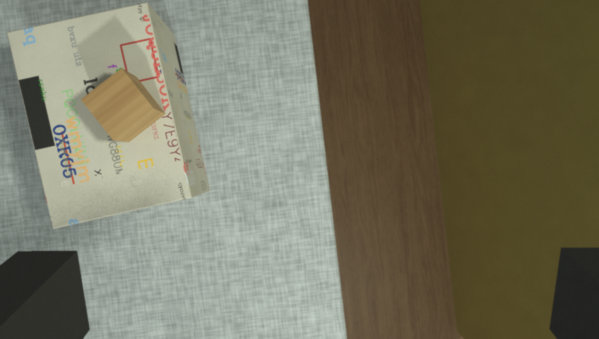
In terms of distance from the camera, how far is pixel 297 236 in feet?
1.432

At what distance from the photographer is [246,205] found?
0.435m

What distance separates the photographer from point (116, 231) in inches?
16.98

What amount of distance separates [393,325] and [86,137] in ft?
3.592

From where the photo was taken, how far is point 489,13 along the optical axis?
0.881m

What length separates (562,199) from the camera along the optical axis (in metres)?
0.719

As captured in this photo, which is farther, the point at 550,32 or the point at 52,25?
the point at 550,32

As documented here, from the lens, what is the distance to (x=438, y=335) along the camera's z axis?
1282 mm

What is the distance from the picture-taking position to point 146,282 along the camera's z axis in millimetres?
433

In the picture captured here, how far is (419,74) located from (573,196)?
25.53 inches

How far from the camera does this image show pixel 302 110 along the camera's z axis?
435 millimetres

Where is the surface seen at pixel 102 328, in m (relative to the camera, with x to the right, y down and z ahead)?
(-0.169, 0.137, 0.432)

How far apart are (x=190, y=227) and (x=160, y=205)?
0.031 meters

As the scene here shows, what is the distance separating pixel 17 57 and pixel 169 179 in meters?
0.130

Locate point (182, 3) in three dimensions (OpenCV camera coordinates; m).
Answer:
(-0.100, -0.142, 0.431)

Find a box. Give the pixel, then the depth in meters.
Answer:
(75, 136), 0.342 meters

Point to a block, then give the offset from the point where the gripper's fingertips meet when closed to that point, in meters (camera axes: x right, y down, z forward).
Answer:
(123, 106), offset (-0.113, -0.067, 0.195)

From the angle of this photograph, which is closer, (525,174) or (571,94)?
(571,94)
